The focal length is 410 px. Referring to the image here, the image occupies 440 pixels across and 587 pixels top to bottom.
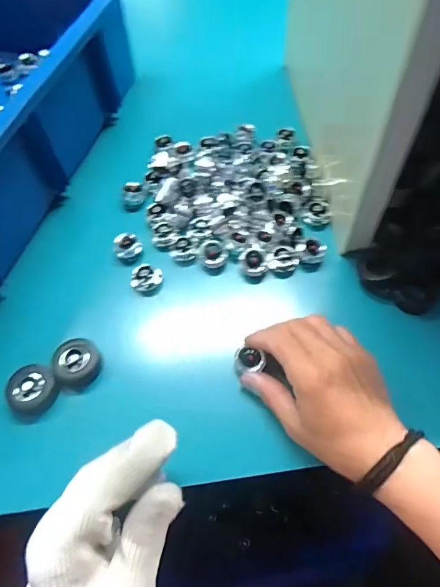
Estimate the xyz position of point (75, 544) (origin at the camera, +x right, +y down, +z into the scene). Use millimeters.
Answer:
(-74, 128, 207)

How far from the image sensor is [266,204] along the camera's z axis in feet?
1.28

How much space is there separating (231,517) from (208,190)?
0.77 meters

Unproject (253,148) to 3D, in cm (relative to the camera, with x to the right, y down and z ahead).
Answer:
(3.7, -15.7, 44.3)

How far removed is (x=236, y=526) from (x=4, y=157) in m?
0.86

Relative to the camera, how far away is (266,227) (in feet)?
1.28

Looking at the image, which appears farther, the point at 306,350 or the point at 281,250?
the point at 281,250

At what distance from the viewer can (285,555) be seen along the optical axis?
34.30 inches

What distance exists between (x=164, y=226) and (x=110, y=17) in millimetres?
268

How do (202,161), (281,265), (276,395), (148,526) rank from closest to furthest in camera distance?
(148,526), (276,395), (281,265), (202,161)

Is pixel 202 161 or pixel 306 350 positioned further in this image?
pixel 202 161

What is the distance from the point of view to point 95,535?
0.21 metres

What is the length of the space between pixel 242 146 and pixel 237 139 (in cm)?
1.0

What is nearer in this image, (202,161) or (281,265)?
(281,265)

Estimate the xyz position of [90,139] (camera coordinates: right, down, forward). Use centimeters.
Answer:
(-14.8, -17.6, 46.9)

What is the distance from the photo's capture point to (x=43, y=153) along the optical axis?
0.39 m

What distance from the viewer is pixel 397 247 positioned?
14.33 inches

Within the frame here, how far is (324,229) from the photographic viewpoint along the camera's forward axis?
0.40 metres

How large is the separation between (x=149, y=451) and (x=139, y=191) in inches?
10.81

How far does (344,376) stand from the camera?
0.26 metres

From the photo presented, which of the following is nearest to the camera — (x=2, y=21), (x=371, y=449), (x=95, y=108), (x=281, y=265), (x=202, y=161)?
(x=371, y=449)

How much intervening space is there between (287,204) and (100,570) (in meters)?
0.33

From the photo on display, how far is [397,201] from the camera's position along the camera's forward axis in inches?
14.81
